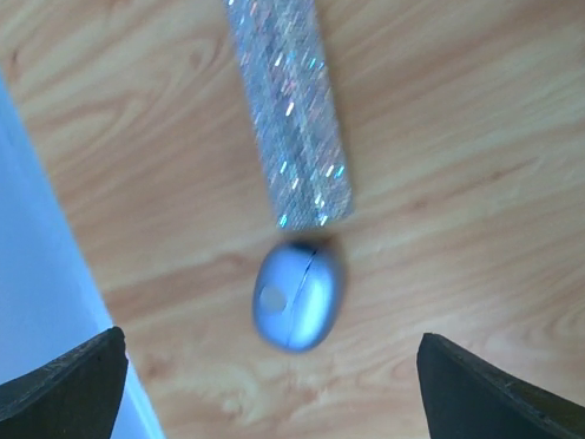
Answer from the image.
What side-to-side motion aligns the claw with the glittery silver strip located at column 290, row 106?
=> The TCP must translate sideways to align with the glittery silver strip located at column 290, row 106, by 0.007 metres to the right.
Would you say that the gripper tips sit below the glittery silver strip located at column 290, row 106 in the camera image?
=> Yes.
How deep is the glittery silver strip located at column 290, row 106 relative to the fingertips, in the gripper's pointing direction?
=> In the pointing direction, the distance still to close between the jaws and the glittery silver strip located at column 290, row 106 is 0.128 metres.
